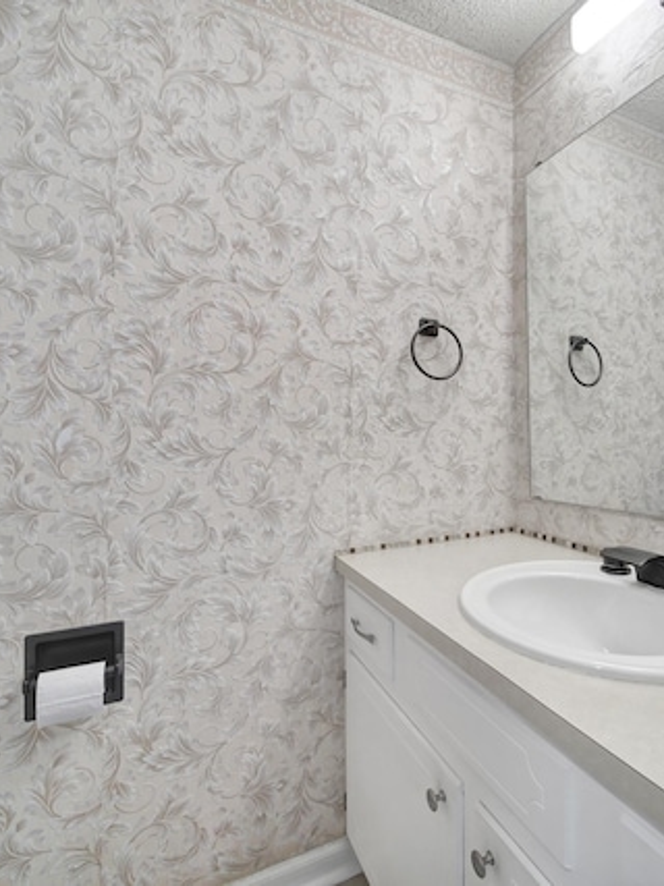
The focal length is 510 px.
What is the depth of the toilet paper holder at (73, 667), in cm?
100.1
